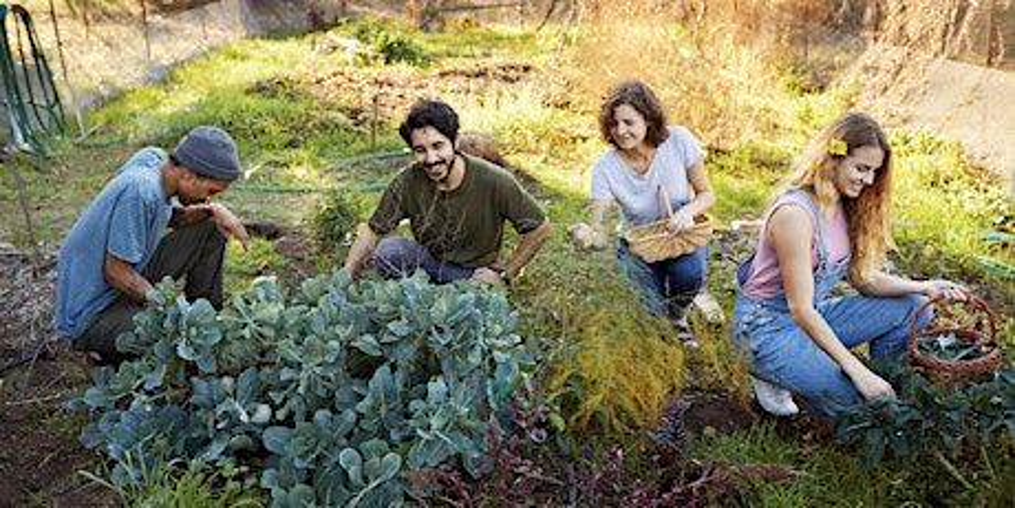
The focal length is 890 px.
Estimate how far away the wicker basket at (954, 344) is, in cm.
284.0
